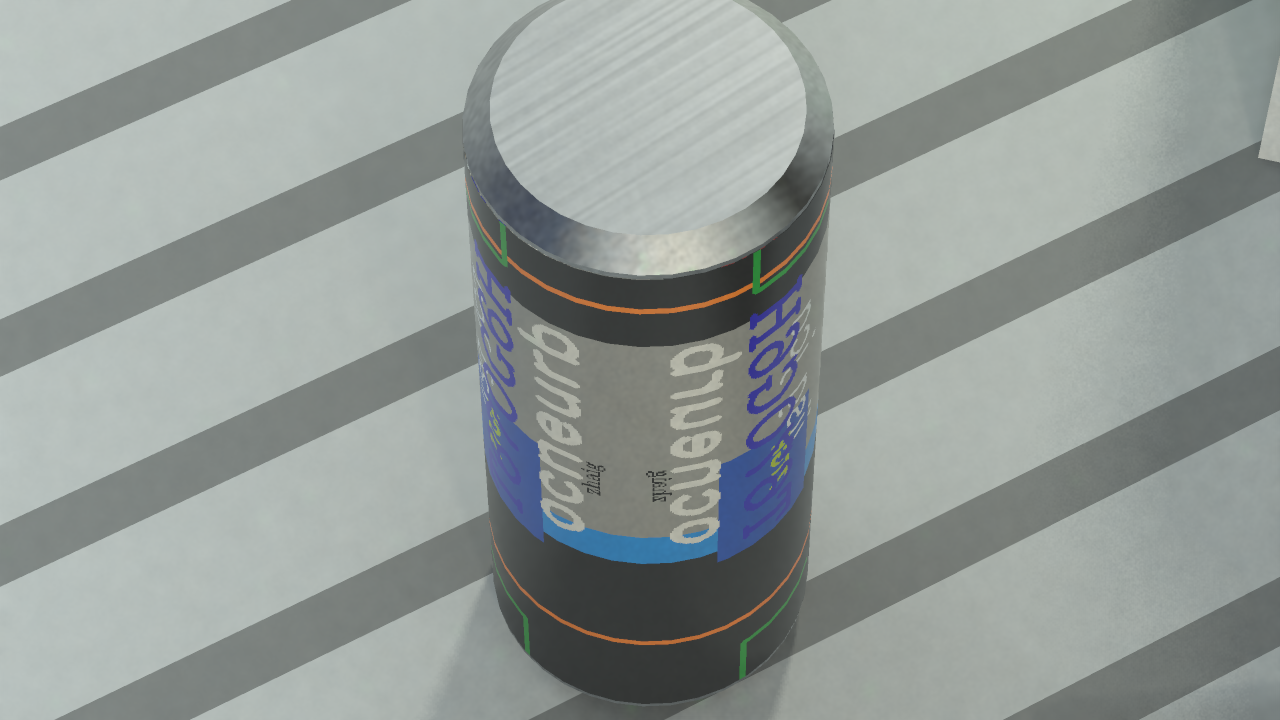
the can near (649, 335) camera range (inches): 22.2
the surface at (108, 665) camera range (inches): 26.2
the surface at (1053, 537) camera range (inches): 26.7
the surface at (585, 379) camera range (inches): 22.7
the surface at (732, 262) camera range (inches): 21.8
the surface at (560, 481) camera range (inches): 23.7
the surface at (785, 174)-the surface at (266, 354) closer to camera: surface at (785, 174)
